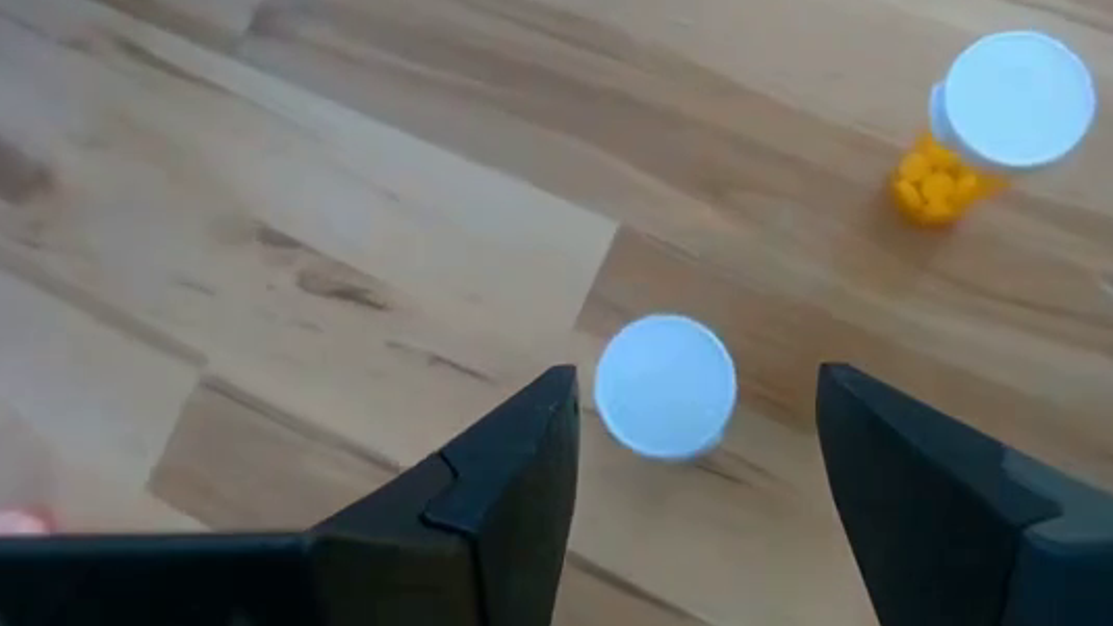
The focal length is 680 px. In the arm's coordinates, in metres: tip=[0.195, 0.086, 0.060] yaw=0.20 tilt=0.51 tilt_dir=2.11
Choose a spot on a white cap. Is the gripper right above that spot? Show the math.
White cap: pixel (666, 389)
Spot straight below the gripper: (720, 386)
Gap right in the image ≈ -0.009 m
Gap up in the image ≈ 0.000 m
Image right, in the arm's axes = (cos(yaw), sin(yaw)) = (cos(0.20), sin(0.20)) = (0.980, 0.199)
Image up, in the arm's axes = (-sin(yaw), cos(yaw)) = (-0.199, 0.980)
Move = gap right * image right + gap up * image up = -0.009 * (0.980, 0.199) + 0.000 * (-0.199, 0.980) = (-0.009, -0.002) m
Target = tip + move = (0.195, 0.086) + (-0.009, -0.002) = (0.186, 0.084) m
Distance to move = sqrt((-0.009)^2 + (-0.002)^2) = 0.009 m
Lined up (within 0.02 m)? 0.009 < 0.02, so yes
